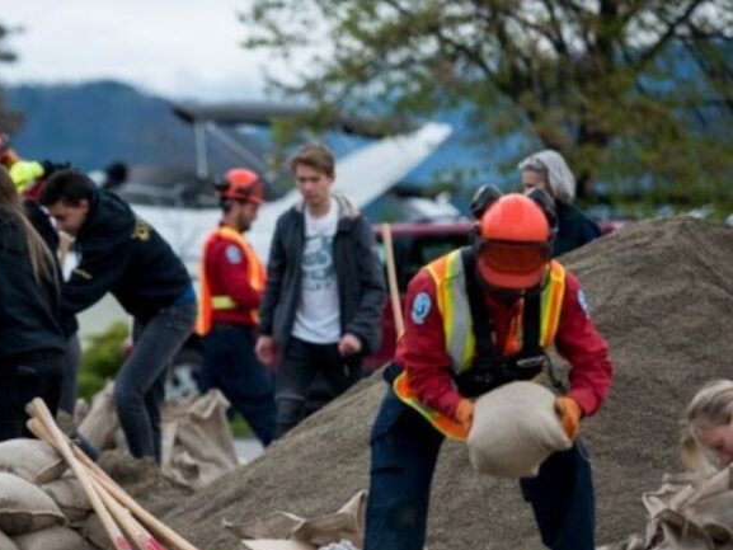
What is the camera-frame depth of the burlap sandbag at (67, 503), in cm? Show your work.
Opposite edges: (55, 479), (86, 518)
Actual span across the view ~ 18.1 cm
Apparent span = sqrt((86 - 55)**2 + (518 - 479)**2) = 50 px
Focal length ~ 4060 px
Depth = focal length * actual span / apparent span = 4060 * 18.1 / 50 = 1469.7 cm
